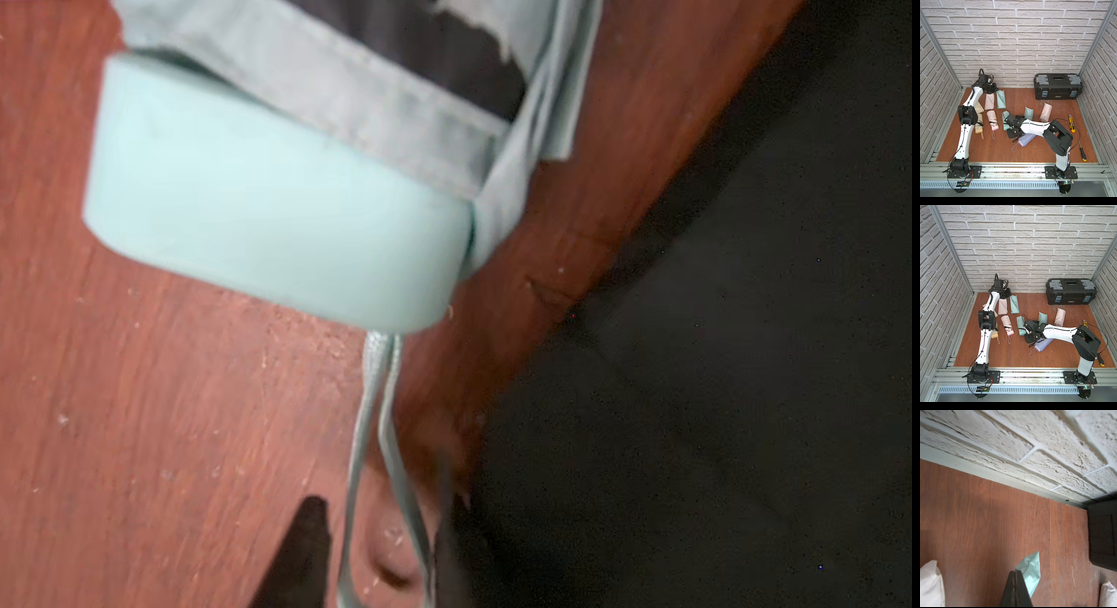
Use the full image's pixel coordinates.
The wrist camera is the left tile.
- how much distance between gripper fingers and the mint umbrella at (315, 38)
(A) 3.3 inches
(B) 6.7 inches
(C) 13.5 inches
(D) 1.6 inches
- A
